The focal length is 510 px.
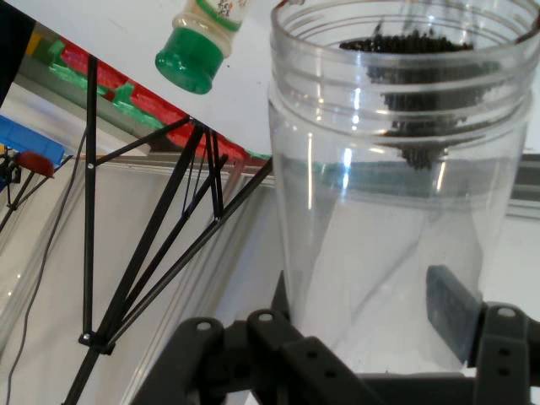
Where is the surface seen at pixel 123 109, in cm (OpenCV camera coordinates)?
(-32.9, -21.0, 115.2)

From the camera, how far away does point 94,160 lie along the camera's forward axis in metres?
0.866

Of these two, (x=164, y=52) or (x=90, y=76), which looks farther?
(x=90, y=76)

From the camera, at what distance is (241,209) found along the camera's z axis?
46.18 inches

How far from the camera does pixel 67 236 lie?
2263 millimetres

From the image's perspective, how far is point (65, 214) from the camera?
240.3 cm

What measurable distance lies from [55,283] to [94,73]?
1.534 metres

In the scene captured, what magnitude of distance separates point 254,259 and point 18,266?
2006 millimetres

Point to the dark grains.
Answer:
(406, 51)

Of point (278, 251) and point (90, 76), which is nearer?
point (90, 76)

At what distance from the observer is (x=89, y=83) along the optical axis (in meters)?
0.858

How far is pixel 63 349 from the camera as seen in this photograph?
183.0cm

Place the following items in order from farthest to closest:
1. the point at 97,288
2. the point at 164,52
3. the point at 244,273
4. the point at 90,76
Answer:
the point at 97,288 → the point at 244,273 → the point at 90,76 → the point at 164,52

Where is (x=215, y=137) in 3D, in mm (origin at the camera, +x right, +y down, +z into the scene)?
(-100, -121, 939)

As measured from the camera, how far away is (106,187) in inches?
81.23

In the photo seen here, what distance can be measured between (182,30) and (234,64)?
8.95 inches

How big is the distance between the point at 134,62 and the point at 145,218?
3.489ft

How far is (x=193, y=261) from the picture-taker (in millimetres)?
1139
